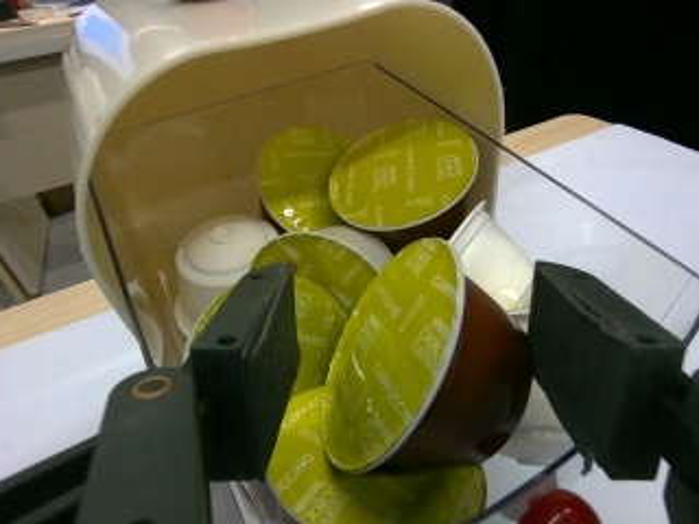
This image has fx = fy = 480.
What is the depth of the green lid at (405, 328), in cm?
8.8
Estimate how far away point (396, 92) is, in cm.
19.4
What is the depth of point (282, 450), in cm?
9.2
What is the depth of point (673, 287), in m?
0.118
